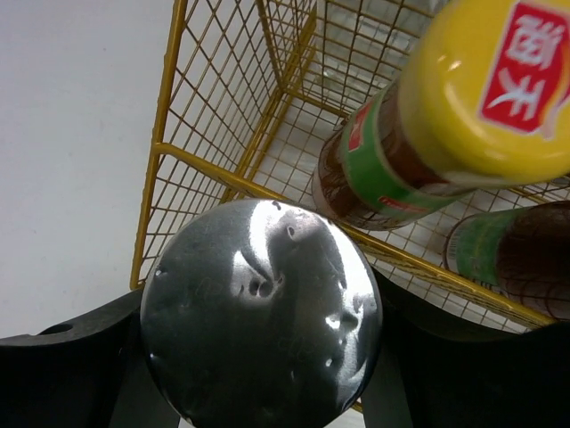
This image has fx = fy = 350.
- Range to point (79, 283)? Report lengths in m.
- roughly 0.297 metres
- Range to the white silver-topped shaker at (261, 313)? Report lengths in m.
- roughly 0.083 metres
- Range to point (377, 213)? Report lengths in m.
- roughly 0.116 metres
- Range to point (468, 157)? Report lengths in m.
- roughly 0.055 metres
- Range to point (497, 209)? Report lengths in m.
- roughly 0.263 metres
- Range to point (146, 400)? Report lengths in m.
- roughly 0.088 metres
